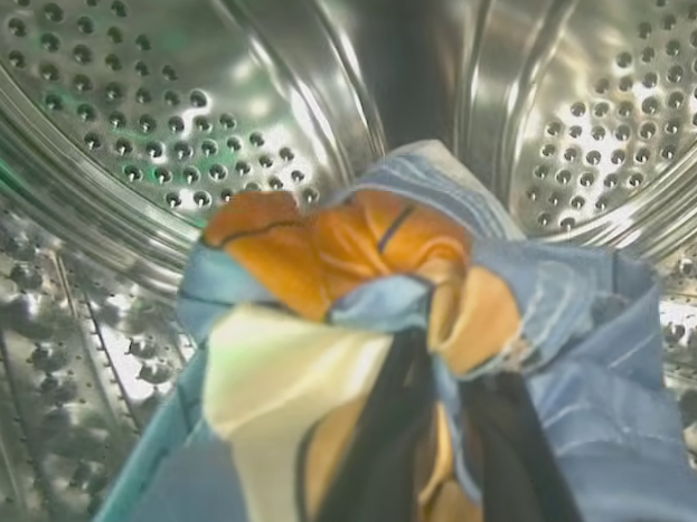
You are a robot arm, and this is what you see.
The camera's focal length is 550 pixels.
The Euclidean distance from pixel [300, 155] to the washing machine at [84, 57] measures 5.0 inches.
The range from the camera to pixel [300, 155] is 13.5 inches.
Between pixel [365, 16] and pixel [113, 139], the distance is 6.7 inches.
